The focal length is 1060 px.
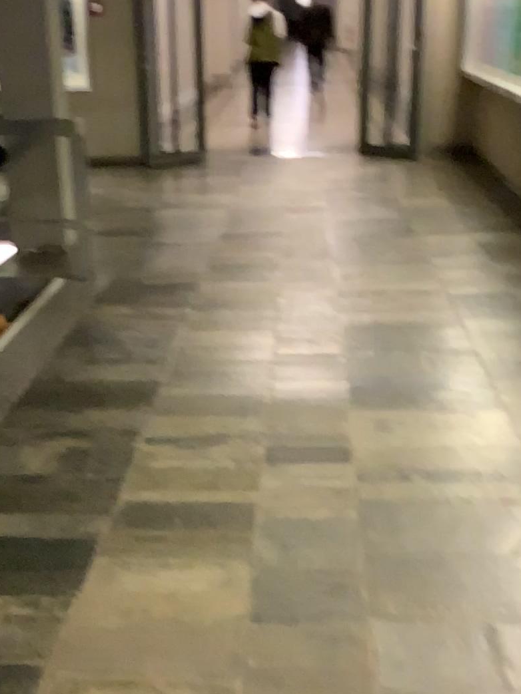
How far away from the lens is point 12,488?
11.1 feet

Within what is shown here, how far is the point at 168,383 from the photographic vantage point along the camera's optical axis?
4.42 metres

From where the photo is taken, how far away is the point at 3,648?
8.13ft

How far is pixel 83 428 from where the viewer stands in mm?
3908

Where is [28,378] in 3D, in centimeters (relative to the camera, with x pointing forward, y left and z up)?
(452, 100, -13)

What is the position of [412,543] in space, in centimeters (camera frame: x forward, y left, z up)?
(302, -44, -56)

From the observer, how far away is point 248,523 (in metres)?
3.16

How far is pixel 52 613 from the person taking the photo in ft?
8.67

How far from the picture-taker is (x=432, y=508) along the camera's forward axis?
324 cm

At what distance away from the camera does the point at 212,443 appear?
3.76m

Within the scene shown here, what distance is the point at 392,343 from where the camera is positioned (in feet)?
15.8
